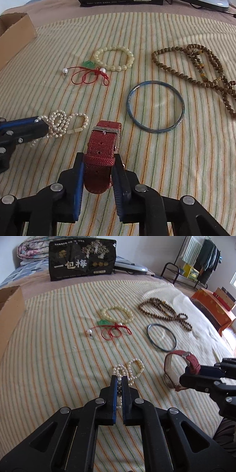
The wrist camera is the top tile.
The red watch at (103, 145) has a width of 2 cm.
